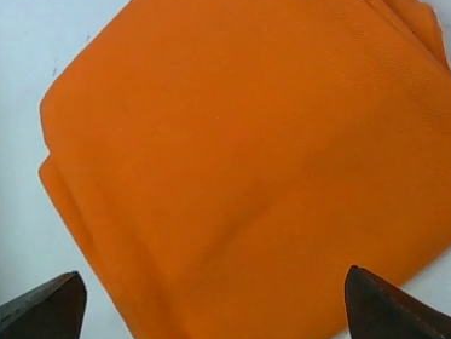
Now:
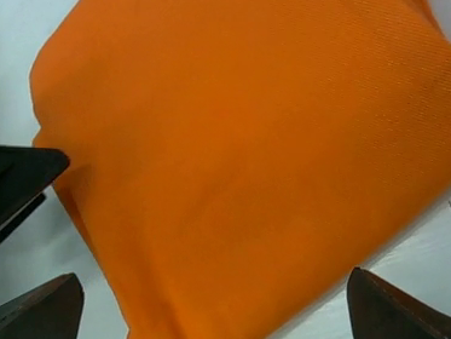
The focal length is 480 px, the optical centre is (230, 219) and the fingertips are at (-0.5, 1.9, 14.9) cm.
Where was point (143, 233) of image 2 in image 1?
[162, 264]
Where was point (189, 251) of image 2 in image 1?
[210, 284]
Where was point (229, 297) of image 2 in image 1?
[252, 330]
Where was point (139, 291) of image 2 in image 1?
[158, 323]
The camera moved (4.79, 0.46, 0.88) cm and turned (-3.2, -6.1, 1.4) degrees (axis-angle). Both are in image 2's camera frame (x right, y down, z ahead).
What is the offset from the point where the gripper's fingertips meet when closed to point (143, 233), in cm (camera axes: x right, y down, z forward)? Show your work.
In image 1: (162, 264)
Lens distortion: small
With the camera's turn undone = (162, 264) rotated by (3.2, 6.1, -1.4) degrees = (214, 238)
Shift in x = 214 − 143 = 71 px
Pixels from centre = 214 − 230 = -16 px
Depth = (focal length × move right − pixels from centre × move ahead) / shift = (480 × 4.79 − (-16) × 0.88) / 71 = (2299.2 − (-14.08)) / 71 = 2313.28 / 71 = 32.6 cm
Right of the camera = (x − centre x) × depth / focal length = (143 − 230) × 32.6 / 480 = -5.9 cm
Down from the camera = (y − centre y) × depth / focal length = (233 − 219) × 32.6 / 480 = 1.0 cm
From the fingertips = (right, down, depth) − fingertips = (-5.9, 1.0, 32.6) − (-0.5, 1.9, 14.9) = (-5.4, -0.9, 17.7) cm
Between the fingers? no
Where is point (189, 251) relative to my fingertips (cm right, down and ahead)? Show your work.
In image 1: (210, 284)
Lens distortion: small
With the camera's turn undone = (210, 284) rotated by (3.2, 6.1, -1.4) degrees = (262, 257)
Shift in x = 262 − 189 = 73 px
Pixels from centre = 262 − 230 = 32 px
Depth = (focal length × move right − pixels from centre × move ahead) / shift = (480 × 4.79 − 32 × 0.88) / 73 = (2299.2 − 28.16) / 73 = 2271.04 / 73 = 31.1 cm
Right of the camera = (x − centre x) × depth / focal length = (189 − 230) × 31.1 / 480 = -2.7 cm
Down from the camera = (y − centre y) × depth / focal length = (251 − 219) × 31.1 / 480 = 2.1 cm
From the fingertips = (right, down, depth) − fingertips = (-2.7, 2.1, 31.1) − (-0.5, 1.9, 14.9) = (-2.2, 0.2, 16.2) cm
Between the fingers? no
